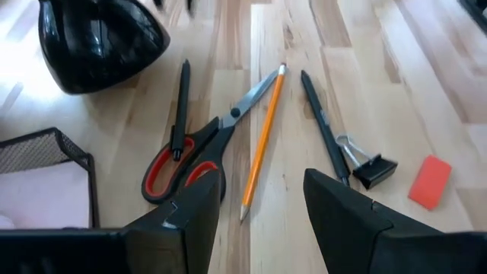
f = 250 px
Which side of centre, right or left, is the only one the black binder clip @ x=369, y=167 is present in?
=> right
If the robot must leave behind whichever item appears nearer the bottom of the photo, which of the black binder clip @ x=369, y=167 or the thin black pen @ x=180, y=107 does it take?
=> the thin black pen
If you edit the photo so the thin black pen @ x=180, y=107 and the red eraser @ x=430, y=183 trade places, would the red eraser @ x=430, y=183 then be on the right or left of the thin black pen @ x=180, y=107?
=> left
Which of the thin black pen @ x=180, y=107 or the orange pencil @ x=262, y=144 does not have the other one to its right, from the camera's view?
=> the orange pencil
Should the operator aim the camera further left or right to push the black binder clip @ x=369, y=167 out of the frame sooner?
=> left
